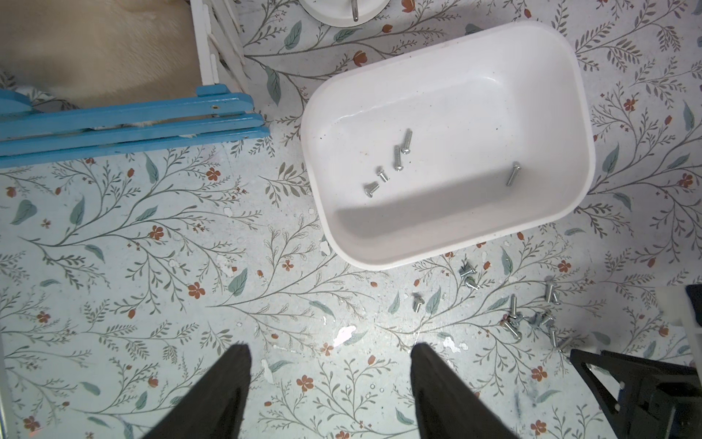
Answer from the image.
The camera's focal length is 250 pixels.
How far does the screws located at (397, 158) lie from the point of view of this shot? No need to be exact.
around 269 millimeters
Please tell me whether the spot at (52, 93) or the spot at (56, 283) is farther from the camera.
the spot at (56, 283)
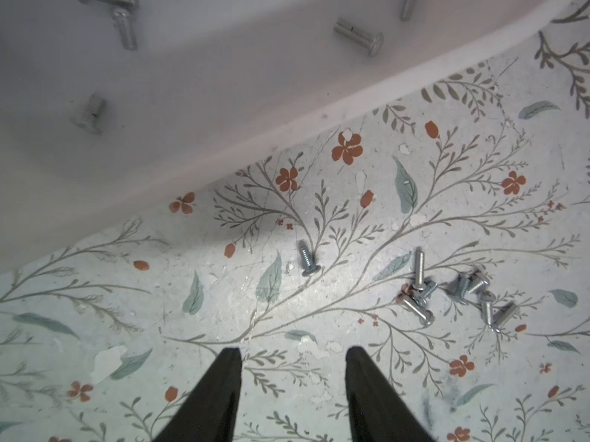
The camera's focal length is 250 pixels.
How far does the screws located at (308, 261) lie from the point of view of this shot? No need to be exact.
around 149 millimeters
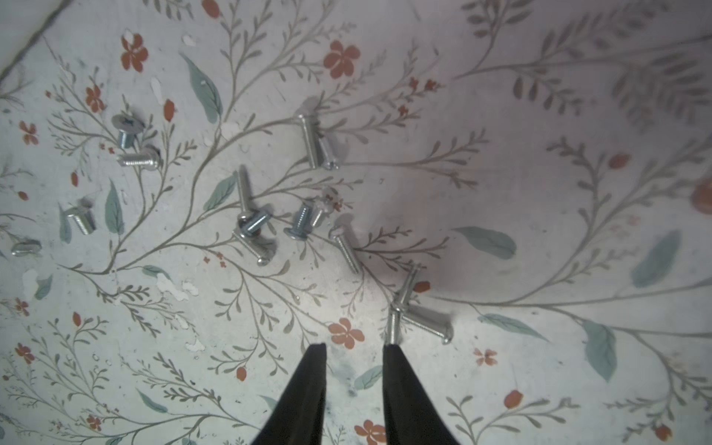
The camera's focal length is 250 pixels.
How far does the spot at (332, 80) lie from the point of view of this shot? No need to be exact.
around 106 millimeters
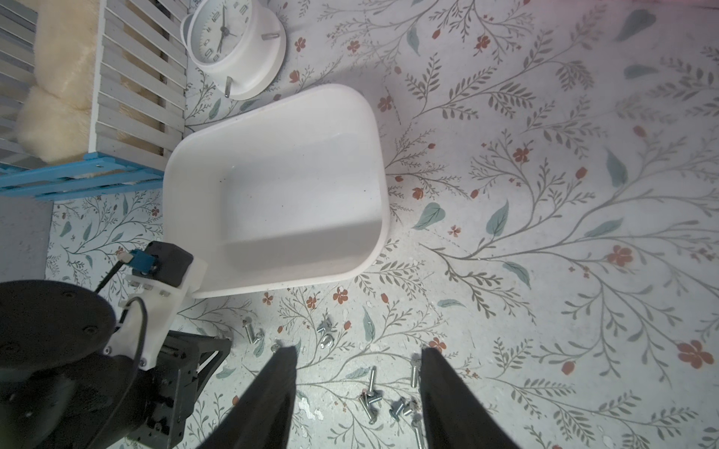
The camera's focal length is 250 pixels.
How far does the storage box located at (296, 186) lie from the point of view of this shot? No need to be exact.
around 300 millimeters
